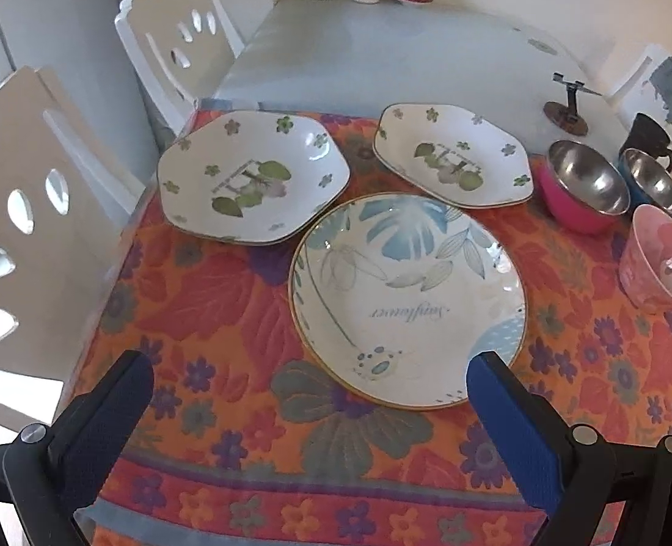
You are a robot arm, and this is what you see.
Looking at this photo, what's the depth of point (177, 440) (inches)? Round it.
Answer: 10
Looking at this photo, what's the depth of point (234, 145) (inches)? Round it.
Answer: 16
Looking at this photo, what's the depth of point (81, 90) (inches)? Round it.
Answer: 32
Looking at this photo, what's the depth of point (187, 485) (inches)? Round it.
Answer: 9
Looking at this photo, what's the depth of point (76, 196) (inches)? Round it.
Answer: 14
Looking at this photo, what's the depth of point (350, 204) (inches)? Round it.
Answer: 13
